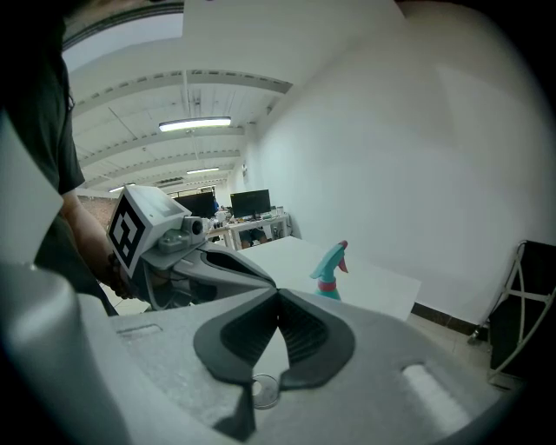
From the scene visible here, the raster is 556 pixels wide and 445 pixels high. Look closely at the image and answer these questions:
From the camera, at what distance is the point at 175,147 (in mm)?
2656

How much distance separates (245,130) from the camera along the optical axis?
2.666 meters

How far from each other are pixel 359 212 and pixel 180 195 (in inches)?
234.21

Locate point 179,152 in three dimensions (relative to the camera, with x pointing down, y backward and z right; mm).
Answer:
(-2087, -3031, -2914)

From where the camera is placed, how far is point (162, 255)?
0.329 ft

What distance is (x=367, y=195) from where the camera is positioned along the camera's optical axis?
3.270 ft

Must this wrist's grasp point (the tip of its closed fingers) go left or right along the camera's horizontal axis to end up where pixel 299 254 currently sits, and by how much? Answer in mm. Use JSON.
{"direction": "right", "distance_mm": 107}

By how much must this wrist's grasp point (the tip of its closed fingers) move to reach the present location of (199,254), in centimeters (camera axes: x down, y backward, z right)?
(-1.9, -2.8, -8.3)

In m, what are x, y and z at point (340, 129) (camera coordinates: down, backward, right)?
(-0.911, -1.038, 0.585)

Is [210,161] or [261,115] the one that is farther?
[210,161]

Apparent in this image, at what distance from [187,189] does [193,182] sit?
41.5cm

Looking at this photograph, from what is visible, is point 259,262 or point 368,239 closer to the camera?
point 259,262

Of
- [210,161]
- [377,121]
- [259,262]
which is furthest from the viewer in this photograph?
[210,161]

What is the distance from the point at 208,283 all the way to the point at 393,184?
1202 millimetres

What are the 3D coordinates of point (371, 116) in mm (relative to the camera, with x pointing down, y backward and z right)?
(-863, -756, 744)

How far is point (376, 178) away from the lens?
89.4cm

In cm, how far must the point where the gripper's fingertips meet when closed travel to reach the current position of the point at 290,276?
38.4

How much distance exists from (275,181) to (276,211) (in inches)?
26.29

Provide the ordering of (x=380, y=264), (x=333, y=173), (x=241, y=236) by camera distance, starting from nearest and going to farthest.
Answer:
(x=380, y=264)
(x=333, y=173)
(x=241, y=236)

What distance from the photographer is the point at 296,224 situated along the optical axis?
80.53 inches

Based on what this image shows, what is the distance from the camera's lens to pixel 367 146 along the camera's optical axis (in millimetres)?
877

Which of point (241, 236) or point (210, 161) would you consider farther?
point (210, 161)

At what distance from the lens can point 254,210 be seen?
1.949m

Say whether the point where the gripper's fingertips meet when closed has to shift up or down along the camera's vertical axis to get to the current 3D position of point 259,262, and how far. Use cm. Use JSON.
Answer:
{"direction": "down", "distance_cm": 12.7}

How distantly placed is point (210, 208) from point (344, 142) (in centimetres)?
178.8

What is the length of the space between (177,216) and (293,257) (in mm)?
542

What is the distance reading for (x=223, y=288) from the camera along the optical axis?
0.105 m
